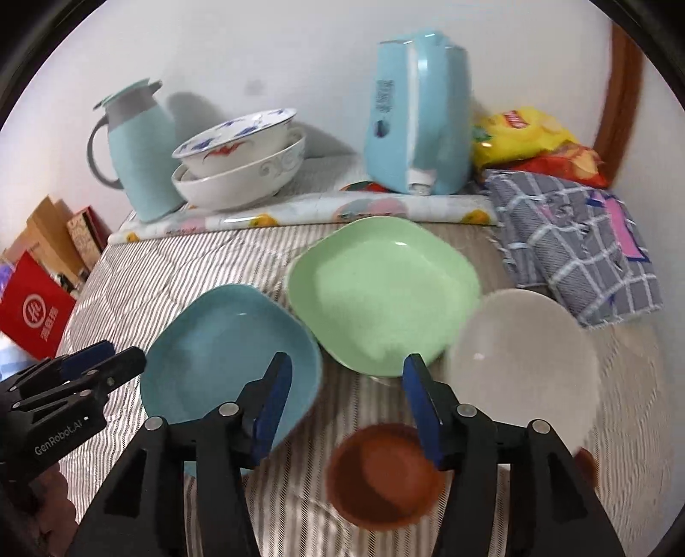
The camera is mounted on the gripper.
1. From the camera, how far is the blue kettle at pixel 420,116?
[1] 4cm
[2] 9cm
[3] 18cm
3
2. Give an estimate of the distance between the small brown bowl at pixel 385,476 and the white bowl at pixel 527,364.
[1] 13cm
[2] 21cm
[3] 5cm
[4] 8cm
1
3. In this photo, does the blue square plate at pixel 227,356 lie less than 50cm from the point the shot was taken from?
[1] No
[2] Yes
2
